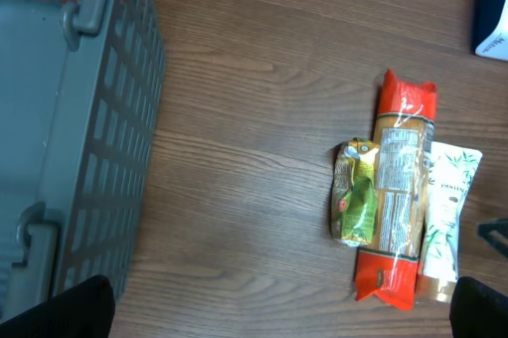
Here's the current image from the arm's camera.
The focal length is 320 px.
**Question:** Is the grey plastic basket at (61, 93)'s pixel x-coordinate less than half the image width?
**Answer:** yes

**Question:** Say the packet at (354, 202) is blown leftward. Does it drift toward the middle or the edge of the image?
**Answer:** the middle

